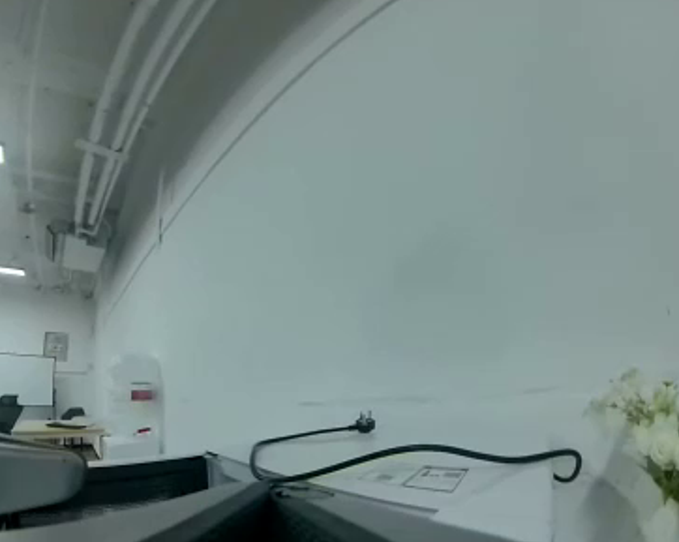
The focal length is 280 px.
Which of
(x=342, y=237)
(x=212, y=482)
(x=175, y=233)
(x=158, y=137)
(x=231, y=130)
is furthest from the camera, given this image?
(x=158, y=137)

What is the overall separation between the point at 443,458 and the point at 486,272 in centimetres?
33.9

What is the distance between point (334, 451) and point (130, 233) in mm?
3065

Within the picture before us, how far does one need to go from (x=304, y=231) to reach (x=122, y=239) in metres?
2.988

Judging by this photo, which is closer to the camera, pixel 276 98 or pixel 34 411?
pixel 276 98

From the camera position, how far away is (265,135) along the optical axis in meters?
1.129

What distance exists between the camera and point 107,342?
2.647m

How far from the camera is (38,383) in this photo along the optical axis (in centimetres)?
306.2

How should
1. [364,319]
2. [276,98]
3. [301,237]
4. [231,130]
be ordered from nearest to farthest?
[364,319]
[301,237]
[276,98]
[231,130]

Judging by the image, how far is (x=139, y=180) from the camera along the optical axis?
2567 mm

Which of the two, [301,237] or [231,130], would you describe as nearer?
[301,237]

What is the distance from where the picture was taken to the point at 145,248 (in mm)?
2023

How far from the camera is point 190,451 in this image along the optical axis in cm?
101.5

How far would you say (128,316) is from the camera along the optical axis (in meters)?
2.100

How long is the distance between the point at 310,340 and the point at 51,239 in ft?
13.467

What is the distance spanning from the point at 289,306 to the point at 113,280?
10.678 ft

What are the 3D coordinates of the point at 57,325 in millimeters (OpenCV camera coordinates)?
(-5295, 742, 3669)

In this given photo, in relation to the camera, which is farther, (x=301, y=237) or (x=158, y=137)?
(x=158, y=137)

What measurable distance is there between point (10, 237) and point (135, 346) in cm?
361.4

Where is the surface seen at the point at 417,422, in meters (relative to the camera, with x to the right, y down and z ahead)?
(0.164, 0.285, 0.508)

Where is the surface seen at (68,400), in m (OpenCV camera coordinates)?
(-5.060, 2.223, 3.399)

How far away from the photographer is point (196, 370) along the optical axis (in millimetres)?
1106

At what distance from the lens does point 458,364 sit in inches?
19.77
